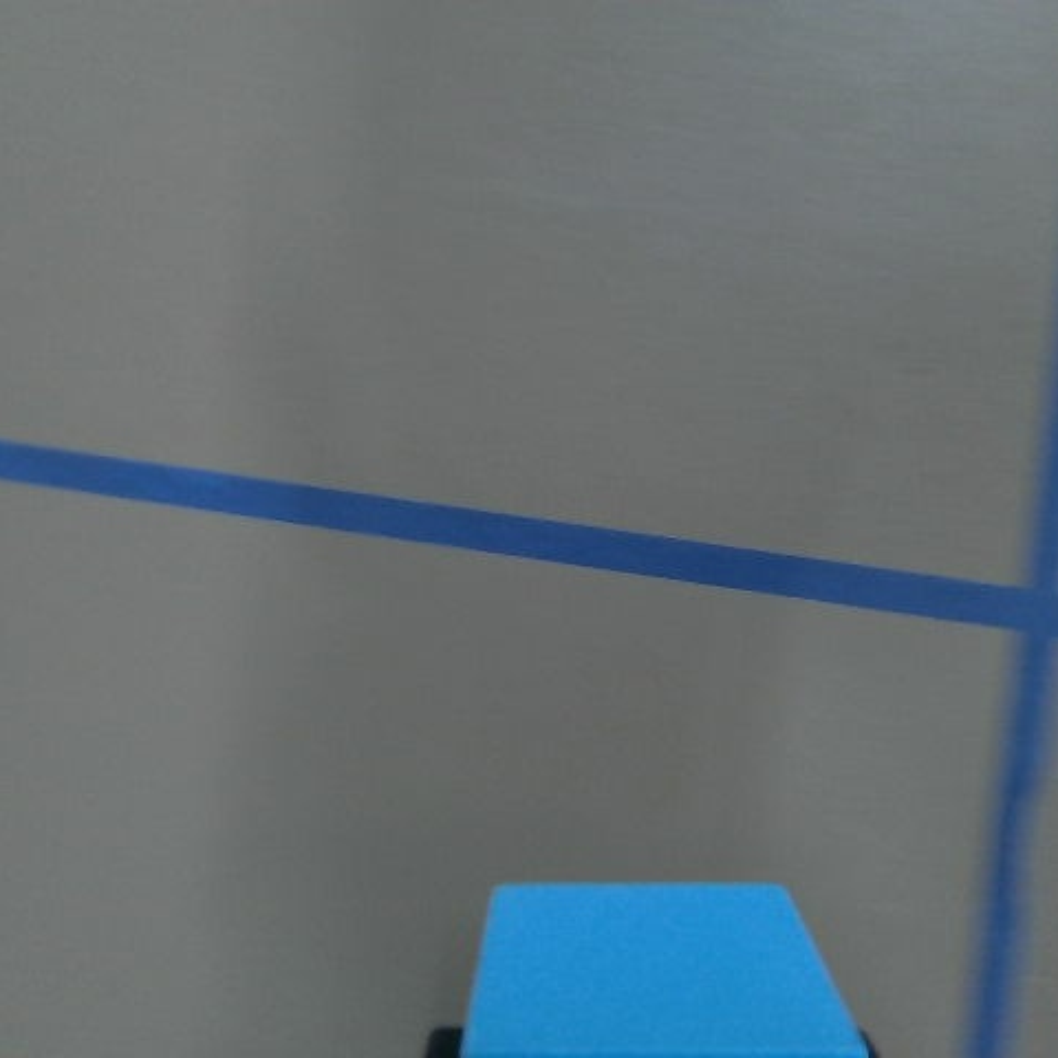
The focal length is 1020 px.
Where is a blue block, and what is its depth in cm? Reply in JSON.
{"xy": [594, 970], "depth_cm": 14.1}
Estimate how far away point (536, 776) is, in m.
0.255
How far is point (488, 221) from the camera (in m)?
0.246
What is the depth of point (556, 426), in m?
0.248
